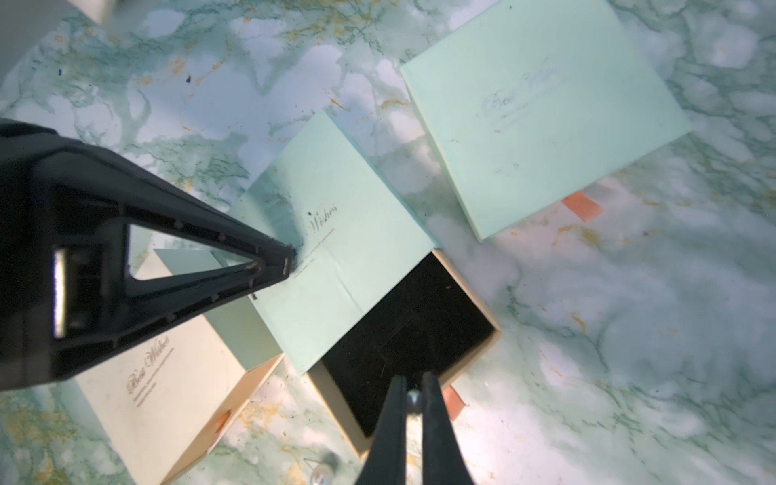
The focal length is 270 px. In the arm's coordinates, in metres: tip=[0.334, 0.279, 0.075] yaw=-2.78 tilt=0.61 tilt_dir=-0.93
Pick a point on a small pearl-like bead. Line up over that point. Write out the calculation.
Small pearl-like bead: pixel (413, 396)
Where the gripper would land: (418, 360)
Error right in the image ≈ 0.004 m
Error up in the image ≈ 0.003 m
Image right, in the arm's axes = (cos(yaw), sin(yaw)) = (cos(-2.78), sin(-2.78)) = (-0.935, -0.354)
Image up, in the arm's axes = (-sin(yaw), cos(yaw)) = (0.354, -0.935)
Move = error right × image right + error up × image up = 0.004 × (-0.935, -0.354) + 0.003 × (0.354, -0.935) = (-0.003, -0.004) m
Target = tip + move = (0.334, 0.279) + (-0.003, -0.004) = (0.331, 0.275) m
Distance to move = √((-0.003)² + (-0.004)²) = 0.005 m
Lined up before moving (within 0.02 m)? 0.005 < 0.02, so yes
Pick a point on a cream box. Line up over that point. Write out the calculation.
Cream box: pixel (169, 386)
Where the gripper would land: (418, 360)
Error right in the image ≈ -0.142 m
Error up in the image ≈ -0.021 m
Image right, in the arm's axes = (cos(yaw), sin(yaw)) = (cos(-2.78), sin(-2.78)) = (-0.935, -0.354)
Image up, in the arm's axes = (-sin(yaw), cos(yaw)) = (0.354, -0.935)
Move = error right × image right + error up × image up = -0.142 × (-0.935, -0.354) + (-0.021) × (0.354, -0.935) = (0.125, 0.070) m
Target = tip + move = (0.334, 0.279) + (0.125, 0.070) = (0.459, 0.349) m
Distance to move = √(0.125² + 0.070²) = 0.143 m
Lined up before moving (within 0.02 m)? 0.143 ≥ 0.02, so no
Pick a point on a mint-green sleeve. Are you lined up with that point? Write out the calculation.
Mint-green sleeve: pixel (336, 235)
Where the gripper would land: (418, 360)
Error right in the image ≈ -0.040 m
Error up in the image ≈ 0.056 m
Image right, in the arm's axes = (cos(yaw), sin(yaw)) = (cos(-2.78), sin(-2.78)) = (-0.935, -0.354)
Image up, in the arm's axes = (-sin(yaw), cos(yaw)) = (0.354, -0.935)
Move = error right × image right + error up × image up = -0.040 × (-0.935, -0.354) + 0.056 × (0.354, -0.935) = (0.057, -0.038) m
Target = tip + move = (0.334, 0.279) + (0.057, -0.038) = (0.391, 0.241) m
Distance to move = √(0.057² + (-0.038)²) = 0.069 m
Lined up (within 0.02 m)? 0.069 ≥ 0.02, so no
